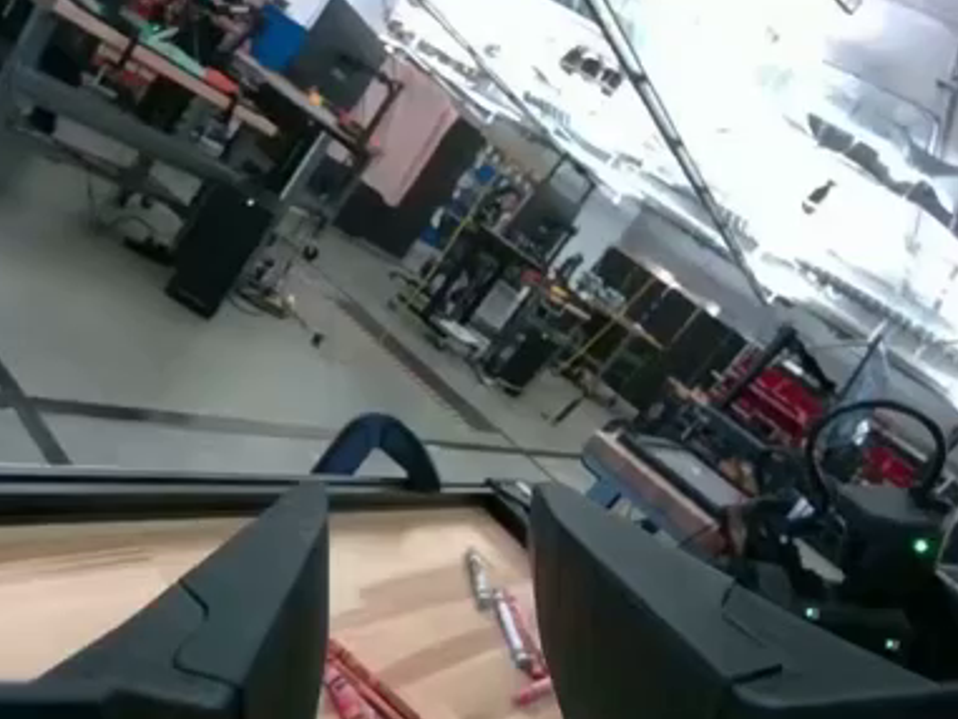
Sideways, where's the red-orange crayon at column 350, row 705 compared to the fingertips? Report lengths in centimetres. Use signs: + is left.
+1.8

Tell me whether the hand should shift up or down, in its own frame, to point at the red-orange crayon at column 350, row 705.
down

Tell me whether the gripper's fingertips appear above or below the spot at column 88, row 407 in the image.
below

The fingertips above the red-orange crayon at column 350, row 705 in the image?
yes

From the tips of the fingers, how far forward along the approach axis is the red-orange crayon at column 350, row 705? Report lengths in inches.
9.2

